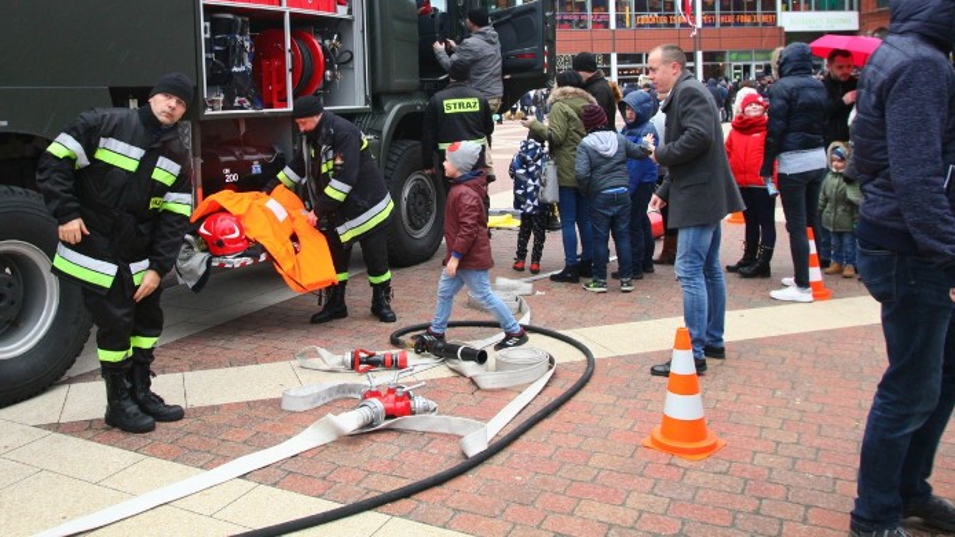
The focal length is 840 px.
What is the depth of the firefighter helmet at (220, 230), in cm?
540.2
